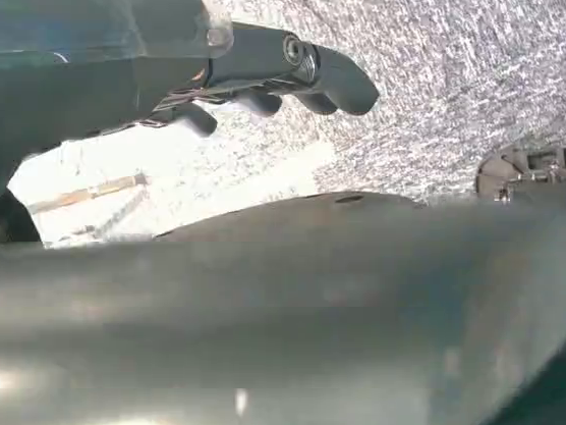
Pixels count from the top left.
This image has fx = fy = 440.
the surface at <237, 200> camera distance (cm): 62
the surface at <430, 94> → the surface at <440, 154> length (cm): 6
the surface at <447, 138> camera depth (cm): 39
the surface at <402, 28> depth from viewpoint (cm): 40
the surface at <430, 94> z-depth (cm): 40
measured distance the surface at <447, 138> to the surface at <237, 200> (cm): 31
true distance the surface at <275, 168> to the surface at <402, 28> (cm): 22
